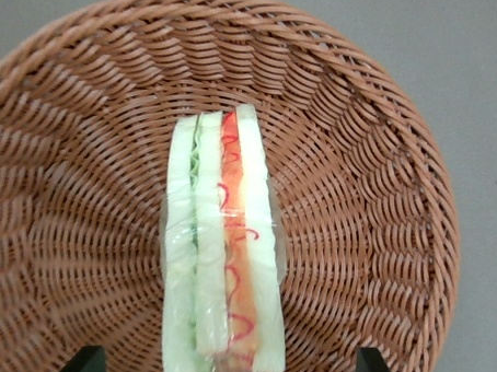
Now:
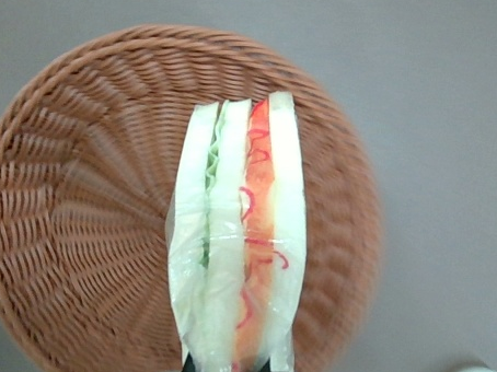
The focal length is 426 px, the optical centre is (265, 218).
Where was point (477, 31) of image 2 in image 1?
out of view
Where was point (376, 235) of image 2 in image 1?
[451, 266]
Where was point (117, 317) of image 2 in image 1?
[111, 366]
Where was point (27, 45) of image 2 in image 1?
[5, 16]
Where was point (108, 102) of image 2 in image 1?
[110, 90]
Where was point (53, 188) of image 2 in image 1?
[32, 199]
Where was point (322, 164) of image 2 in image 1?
[378, 175]
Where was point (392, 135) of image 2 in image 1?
[454, 143]
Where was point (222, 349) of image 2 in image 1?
moved
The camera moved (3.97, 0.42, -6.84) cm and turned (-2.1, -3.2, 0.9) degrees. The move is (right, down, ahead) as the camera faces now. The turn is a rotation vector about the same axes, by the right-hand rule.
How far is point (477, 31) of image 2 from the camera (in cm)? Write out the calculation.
Match in image 1: out of view, so can't triangulate
Depth ≈ 33.6 cm
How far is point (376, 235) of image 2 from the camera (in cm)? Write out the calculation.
Match in image 1: (451, 266)
Lens distortion: small
Corrected for the turn = (451, 266) rotated by (2.1, 3.2, -0.9) degrees = (480, 248)
Parallax in x = 480 - 376 = 104 px
Pixels from centre = 480 - 265 = 215 px
Depth = (focal length · move right - pixels from centre · move ahead) / parallax = (426 · 3.97 - 215 · (-6.84)) / 104 = (1691.22 - (-1470.6)) / 104 = 3161.82 / 104 = 30.4 cm
